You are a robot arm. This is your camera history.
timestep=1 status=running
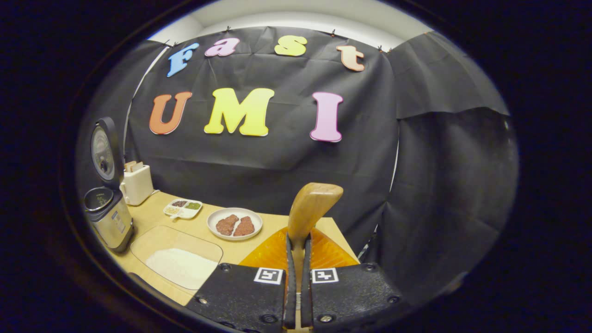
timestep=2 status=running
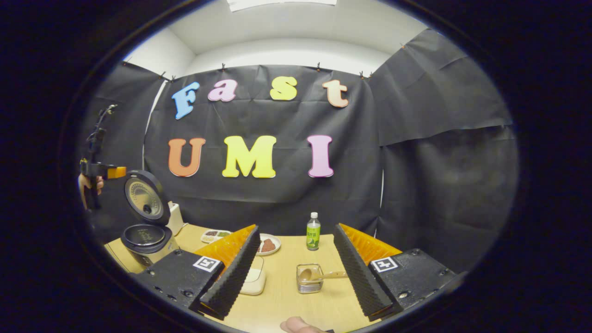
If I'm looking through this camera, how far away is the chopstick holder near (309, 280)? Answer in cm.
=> About 31.3 cm
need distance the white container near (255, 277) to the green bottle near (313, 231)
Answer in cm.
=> About 34.7 cm
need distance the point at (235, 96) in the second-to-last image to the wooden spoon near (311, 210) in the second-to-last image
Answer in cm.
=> About 80.9 cm
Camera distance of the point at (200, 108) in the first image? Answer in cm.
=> About 62.6 cm
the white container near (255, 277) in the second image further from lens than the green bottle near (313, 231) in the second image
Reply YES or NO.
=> NO
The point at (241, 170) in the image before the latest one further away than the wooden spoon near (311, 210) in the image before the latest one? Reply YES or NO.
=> YES
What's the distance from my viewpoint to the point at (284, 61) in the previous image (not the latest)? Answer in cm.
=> About 64.7 cm
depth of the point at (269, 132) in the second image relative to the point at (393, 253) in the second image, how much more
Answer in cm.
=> About 87.9 cm
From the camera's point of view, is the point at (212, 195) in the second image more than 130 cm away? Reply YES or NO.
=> NO
